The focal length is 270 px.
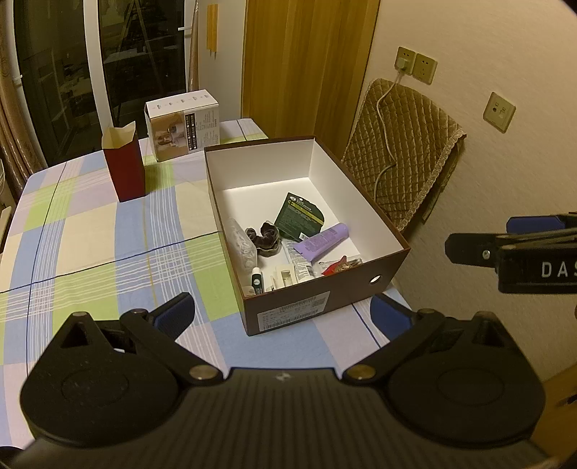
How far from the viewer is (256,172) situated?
0.585m

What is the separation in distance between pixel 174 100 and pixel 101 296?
0.522 meters

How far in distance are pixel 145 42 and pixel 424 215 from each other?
6.233ft

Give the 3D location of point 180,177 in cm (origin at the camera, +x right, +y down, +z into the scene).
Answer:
(-25.0, -12.8, 61.1)

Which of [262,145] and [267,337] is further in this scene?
[262,145]

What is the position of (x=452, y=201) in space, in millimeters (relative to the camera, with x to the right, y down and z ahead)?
(555, -96, 760)

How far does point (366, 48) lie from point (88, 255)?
3.617 feet

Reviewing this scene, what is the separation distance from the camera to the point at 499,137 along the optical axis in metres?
0.535

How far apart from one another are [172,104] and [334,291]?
0.598 m

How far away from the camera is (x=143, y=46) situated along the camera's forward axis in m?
1.295

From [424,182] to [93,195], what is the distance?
0.937 m

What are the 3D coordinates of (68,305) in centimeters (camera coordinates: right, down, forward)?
(-38.5, 13.5, 35.4)

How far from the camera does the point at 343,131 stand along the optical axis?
1.105 m

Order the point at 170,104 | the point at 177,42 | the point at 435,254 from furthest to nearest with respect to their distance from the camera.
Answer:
1. the point at 177,42
2. the point at 435,254
3. the point at 170,104

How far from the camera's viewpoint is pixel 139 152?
52.1 centimetres

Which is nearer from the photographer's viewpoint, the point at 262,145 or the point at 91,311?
the point at 91,311

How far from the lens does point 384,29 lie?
737 mm

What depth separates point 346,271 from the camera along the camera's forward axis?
1.072ft

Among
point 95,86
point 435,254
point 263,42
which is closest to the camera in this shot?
point 263,42

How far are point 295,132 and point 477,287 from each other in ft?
2.879

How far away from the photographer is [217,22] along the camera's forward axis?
0.820 metres

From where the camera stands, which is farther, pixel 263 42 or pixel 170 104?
pixel 263 42

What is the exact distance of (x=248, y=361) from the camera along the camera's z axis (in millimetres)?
348
